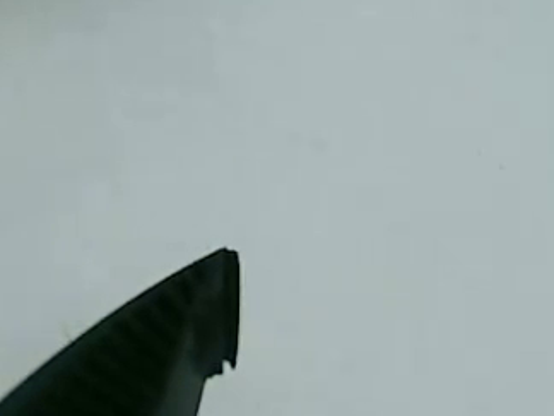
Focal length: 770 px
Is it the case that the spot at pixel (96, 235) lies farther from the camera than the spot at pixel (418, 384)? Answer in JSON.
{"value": false}
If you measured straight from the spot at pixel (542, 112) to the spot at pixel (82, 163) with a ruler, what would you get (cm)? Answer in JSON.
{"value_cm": 15.5}
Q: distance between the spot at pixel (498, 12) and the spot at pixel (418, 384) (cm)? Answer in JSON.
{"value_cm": 12.8}
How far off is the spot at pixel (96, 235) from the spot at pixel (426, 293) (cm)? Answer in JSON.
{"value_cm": 11.7}
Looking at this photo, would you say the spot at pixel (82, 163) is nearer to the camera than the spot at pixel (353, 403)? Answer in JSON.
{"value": true}
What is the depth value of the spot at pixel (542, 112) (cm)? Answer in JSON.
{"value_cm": 26.3}
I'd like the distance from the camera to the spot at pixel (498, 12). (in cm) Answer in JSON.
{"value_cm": 24.2}
